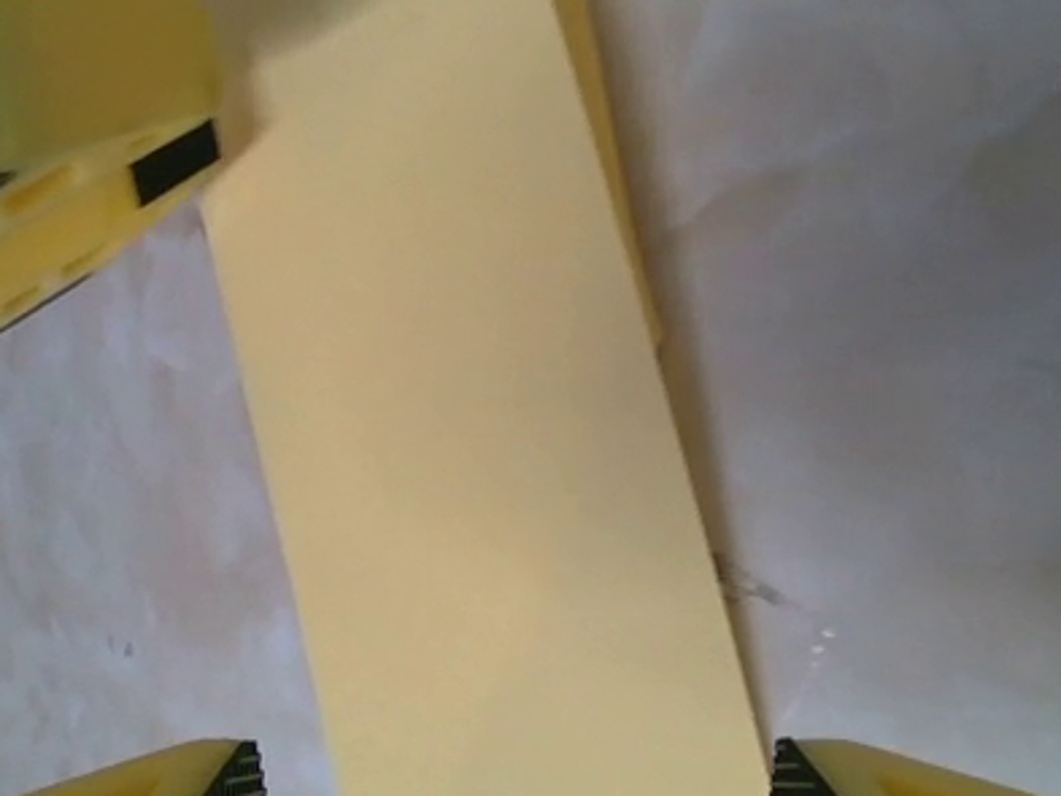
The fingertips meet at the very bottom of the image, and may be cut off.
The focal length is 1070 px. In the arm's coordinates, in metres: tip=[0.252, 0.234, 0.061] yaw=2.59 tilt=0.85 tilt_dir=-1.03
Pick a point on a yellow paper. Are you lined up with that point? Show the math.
Yellow paper: at (546, 740)
Where the gripper would land, going straight down: (819, 648)
Error right in the image ≈ -0.044 m
Error up in the image ≈ -0.024 m
Image right, in the arm's axes = (cos(yaw), sin(yaw)) = (cos(2.59), sin(2.59)) = (-0.852, 0.524)
Image up, in the arm's axes = (-sin(yaw), cos(yaw)) = (-0.524, -0.852)
Move = error right · image right + error up · image up = -0.044 · (-0.852, 0.524) + (-0.024) · (-0.524, -0.852) = (0.050, -0.003) m
Goal = tip + move = (0.252, 0.234) + (0.050, -0.003) = (0.302, 0.231) m
Length of the move = √(0.050² + (-0.003)²) = 0.050 m
Lined up (within 0.02 m)? 0.050 ≥ 0.02, so no
